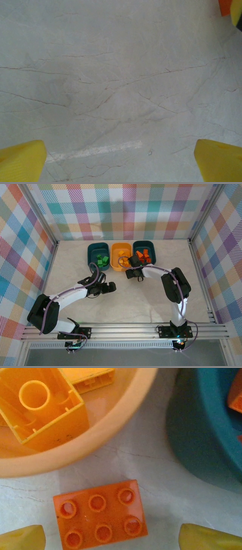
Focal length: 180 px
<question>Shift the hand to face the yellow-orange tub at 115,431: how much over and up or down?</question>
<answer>0.001 m to the right; 0.059 m up</answer>
